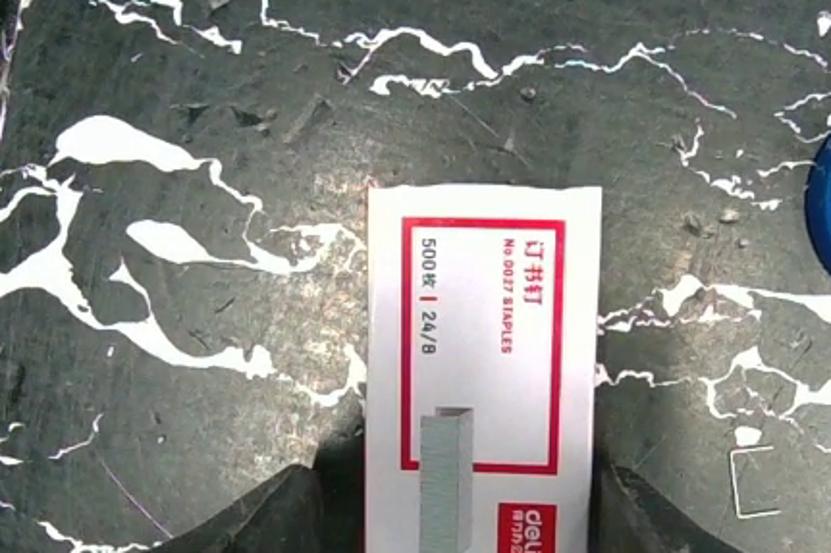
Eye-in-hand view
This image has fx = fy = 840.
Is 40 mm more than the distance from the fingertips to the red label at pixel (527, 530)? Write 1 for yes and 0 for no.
1

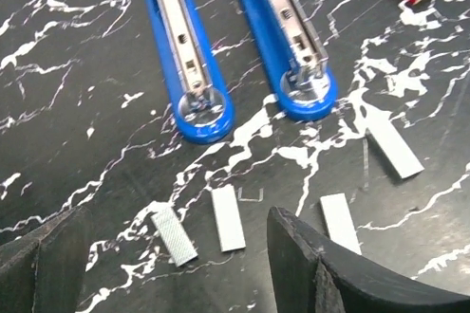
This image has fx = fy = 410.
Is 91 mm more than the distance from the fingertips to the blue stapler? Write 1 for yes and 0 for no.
0

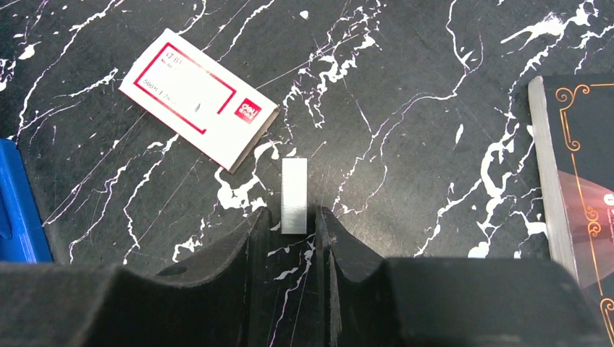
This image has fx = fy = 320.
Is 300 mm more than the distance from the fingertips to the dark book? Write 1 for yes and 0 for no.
1

